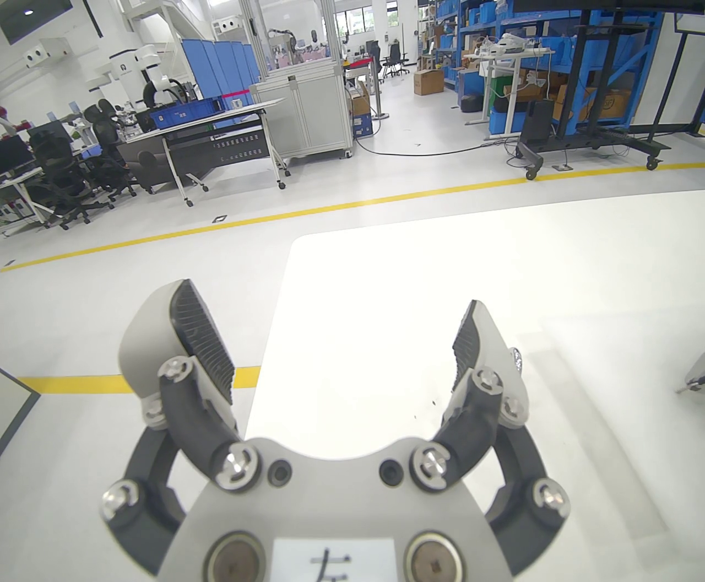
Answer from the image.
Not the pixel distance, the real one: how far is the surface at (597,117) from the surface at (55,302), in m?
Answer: Approximately 4.70 m
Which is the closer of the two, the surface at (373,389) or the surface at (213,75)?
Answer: The surface at (373,389)
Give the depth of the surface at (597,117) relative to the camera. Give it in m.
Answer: Approximately 2.06 m
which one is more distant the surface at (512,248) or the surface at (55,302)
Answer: The surface at (55,302)
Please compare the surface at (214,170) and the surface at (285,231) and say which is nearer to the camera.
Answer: The surface at (285,231)
